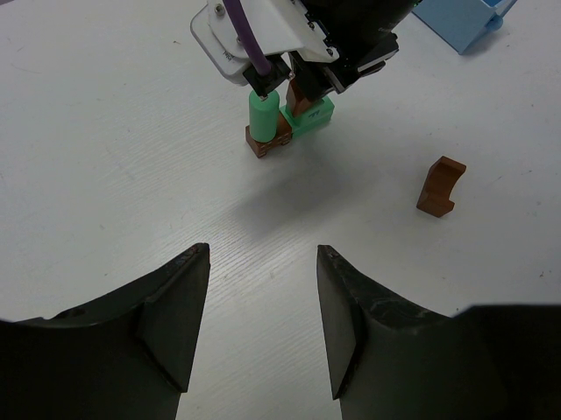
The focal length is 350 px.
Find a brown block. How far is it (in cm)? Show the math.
Location: (447, 171)
Edge pixels: (432, 214), (450, 159)
Span in the image = √((450 - 432)² + (214 - 159)²) = 58 px
Actual span ≈ 6.5 cm
Depth = focal length · actual span / span in the image = 350 · 6.5 / 58 = 39.2 cm
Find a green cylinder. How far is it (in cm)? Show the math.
Location: (264, 111)
Edge pixels: (249, 116), (277, 116)
Span in the image = 277 - 249 = 28 px
Actual span ≈ 2.8 cm
Depth = focal length · actual span / span in the image = 350 · 2.8 / 28 = 35.0 cm
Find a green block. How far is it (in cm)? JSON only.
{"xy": [318, 115], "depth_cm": 38.9}
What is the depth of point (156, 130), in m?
0.409
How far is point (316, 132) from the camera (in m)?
0.419
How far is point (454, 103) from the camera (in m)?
0.444
